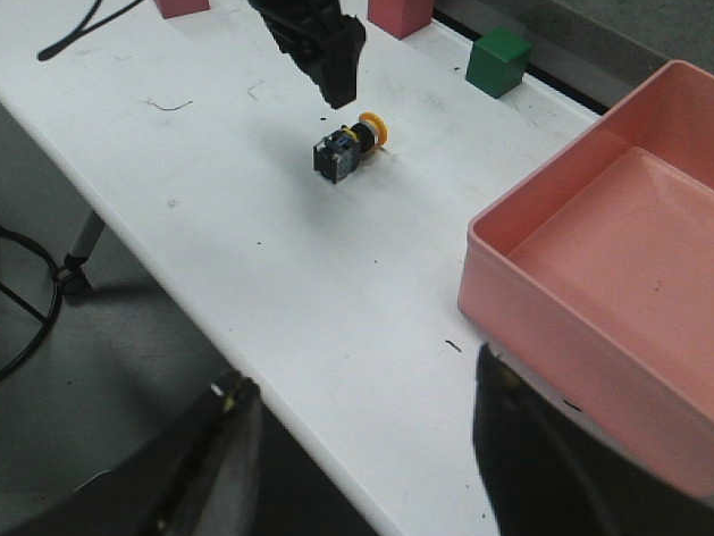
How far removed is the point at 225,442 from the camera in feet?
0.302

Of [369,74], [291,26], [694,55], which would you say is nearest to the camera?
[291,26]

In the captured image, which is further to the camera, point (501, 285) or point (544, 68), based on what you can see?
point (544, 68)

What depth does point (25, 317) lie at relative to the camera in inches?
49.72

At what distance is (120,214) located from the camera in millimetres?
518

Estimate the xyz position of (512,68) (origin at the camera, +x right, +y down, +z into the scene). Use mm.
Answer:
(172, -220, 618)

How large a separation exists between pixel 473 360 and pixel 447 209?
159mm

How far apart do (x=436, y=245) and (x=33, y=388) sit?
3.371ft

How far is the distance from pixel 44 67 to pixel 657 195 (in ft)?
2.202

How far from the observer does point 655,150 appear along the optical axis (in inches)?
22.98

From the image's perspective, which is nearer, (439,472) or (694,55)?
(439,472)

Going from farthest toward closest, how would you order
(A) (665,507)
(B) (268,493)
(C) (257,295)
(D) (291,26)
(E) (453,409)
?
1. (B) (268,493)
2. (C) (257,295)
3. (E) (453,409)
4. (D) (291,26)
5. (A) (665,507)

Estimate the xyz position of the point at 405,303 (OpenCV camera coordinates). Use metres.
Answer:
(0.042, 0.031, 0.483)

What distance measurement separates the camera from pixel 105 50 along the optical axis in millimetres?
650

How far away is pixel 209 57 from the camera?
65.5 centimetres

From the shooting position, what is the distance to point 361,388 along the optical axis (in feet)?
1.433

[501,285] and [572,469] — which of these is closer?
[572,469]

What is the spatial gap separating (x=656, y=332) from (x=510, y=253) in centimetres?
13.4

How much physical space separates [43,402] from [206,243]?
0.877 metres

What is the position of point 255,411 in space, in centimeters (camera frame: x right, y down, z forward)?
(-2.0, 2.8, 11.2)

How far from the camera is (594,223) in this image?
0.535 meters

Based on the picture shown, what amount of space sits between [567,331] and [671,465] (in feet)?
0.381

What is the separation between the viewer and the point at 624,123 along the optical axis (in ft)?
1.701
